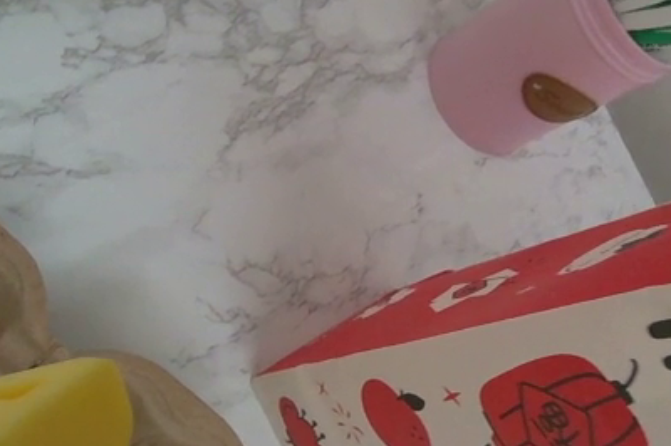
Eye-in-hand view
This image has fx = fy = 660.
From the camera's view, which way, left or right, would the pink cup need to slide to meet the gripper?
Answer:
left
Cropping away the half of the image with the pink cup, which half would be kept, right or left?
Answer:
left
The paper bag at pixel x=522, y=428 sits toward which compass direction, east or west, if this photo was taken with the camera level and looking north?
Answer:
east
